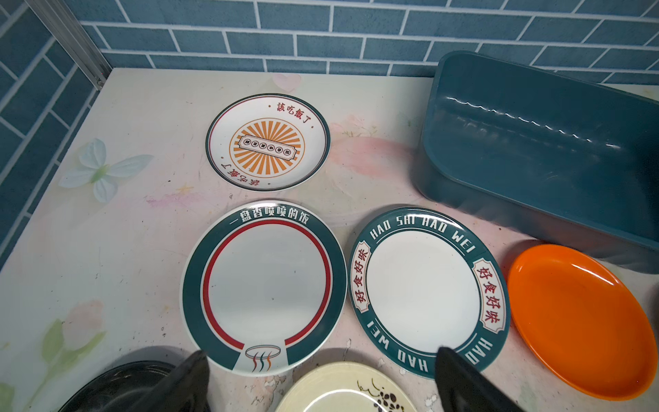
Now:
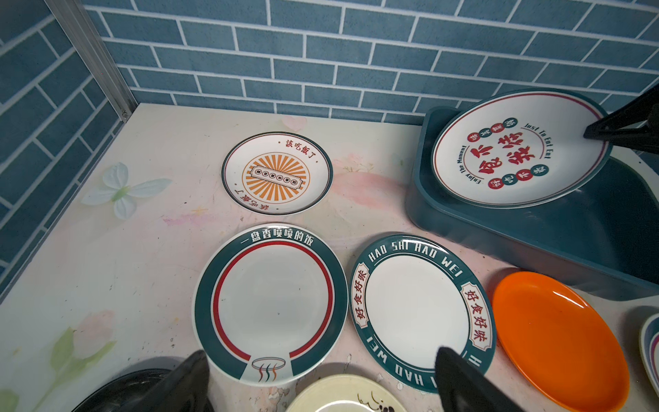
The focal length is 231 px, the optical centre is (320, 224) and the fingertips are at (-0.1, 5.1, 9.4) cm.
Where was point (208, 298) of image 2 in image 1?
[197, 284]
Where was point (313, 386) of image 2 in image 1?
[311, 374]
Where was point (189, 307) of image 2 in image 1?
[177, 294]
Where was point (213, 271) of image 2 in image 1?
[201, 255]
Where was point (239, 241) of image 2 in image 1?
[228, 221]
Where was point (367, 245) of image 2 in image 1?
[369, 221]
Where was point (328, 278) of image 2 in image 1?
[326, 259]
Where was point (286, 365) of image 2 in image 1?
[281, 353]
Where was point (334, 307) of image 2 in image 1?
[332, 290]
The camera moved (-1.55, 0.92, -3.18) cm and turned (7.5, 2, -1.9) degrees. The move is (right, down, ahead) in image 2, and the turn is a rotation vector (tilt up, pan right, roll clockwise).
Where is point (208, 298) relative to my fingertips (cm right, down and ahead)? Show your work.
Same point in image 1: (197, 284)
Lens distortion: small
Without the rotation = (197, 284) rotated by (-7.5, -2, 1.9) degrees = (178, 315)
Shift in x = 178 - 208 = -30 px
Pixels from centre = 178 - 320 = -142 px
Depth = (focal length * move right - pixels from centre * move ahead) / shift = (231 * (-1.55) - (-142) * (-3.18)) / (-30) = (-358.05 - 451.56) / (-30) = -809.61 / (-30) = 27.0 cm
Right of the camera ~ -13.1 cm
Down from the camera ~ 7.9 cm
Offset = (right, down, depth) - fingertips = (-13.1, 7.9, 27.0) - (-0.1, 5.1, 9.4) = (-13.0, 2.8, 17.6) cm
Is that point where the fingertips would close? no
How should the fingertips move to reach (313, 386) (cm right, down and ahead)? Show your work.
Same point in image 1: (311, 374)
Lens distortion: small
Without the rotation = (311, 374) rotated by (-7.5, -2, 1.9) degrees = (296, 421)
Shift in y = 421 - 386 = 35 px
Pixels from centre = 421 - 224 = 197 px
Depth = (focal length * move down - pixels from centre * move ahead) / shift = (231 * 0.92 - 197 * (-3.18)) / 35 = (212.52 - (-626.46)) / 35 = 838.98 / 35 = 24.0 cm
Right of the camera ~ -0.7 cm
Down from the camera ~ 15.5 cm
Offset = (right, down, depth) - fingertips = (-0.7, 15.5, 24.0) - (-0.1, 5.1, 9.4) = (-0.6, 10.4, 14.6) cm
Is that point where the fingertips would close? no
